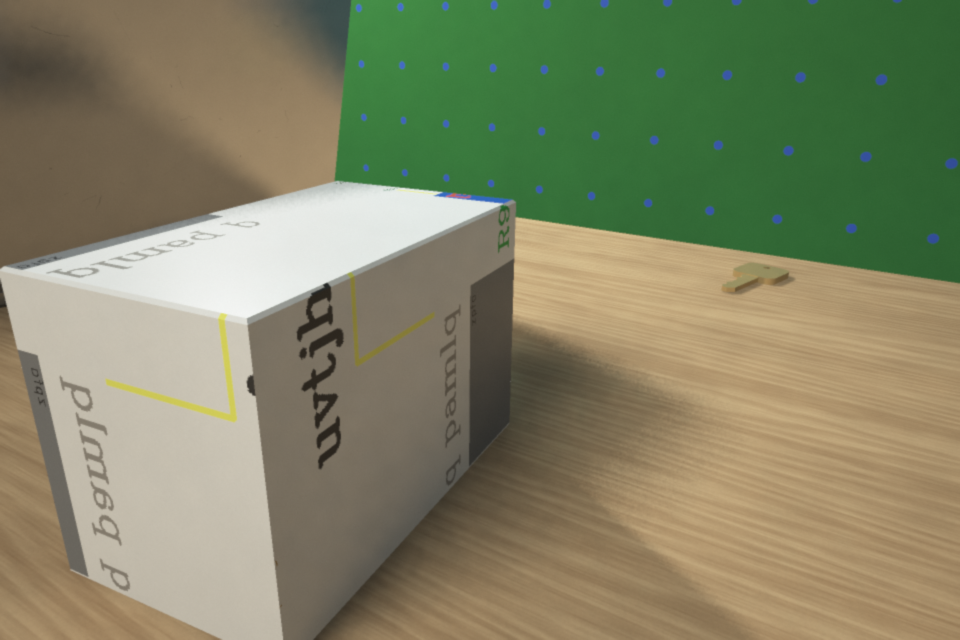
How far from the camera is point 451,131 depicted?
0.705m

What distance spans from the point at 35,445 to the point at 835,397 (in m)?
0.269

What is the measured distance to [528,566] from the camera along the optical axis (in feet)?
0.566

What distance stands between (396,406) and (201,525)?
4.8 centimetres

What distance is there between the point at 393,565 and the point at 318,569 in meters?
0.029

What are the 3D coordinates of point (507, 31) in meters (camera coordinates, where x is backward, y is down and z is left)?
(-0.642, -0.259, -0.025)

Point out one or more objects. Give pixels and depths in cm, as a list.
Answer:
- key (754,275): 38.4 cm

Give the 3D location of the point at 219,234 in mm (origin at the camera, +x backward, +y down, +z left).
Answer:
(-167, -20, 61)

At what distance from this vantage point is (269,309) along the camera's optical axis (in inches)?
4.76

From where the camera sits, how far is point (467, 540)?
0.181 m

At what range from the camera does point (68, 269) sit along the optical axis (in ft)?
0.460

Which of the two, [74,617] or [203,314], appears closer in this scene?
[203,314]

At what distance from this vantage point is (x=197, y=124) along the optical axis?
364 mm

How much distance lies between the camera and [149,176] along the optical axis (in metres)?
0.358

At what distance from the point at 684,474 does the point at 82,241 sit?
0.987 feet

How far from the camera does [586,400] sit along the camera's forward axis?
0.832 feet

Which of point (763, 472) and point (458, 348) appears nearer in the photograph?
point (458, 348)

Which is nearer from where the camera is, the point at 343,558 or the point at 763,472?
the point at 343,558
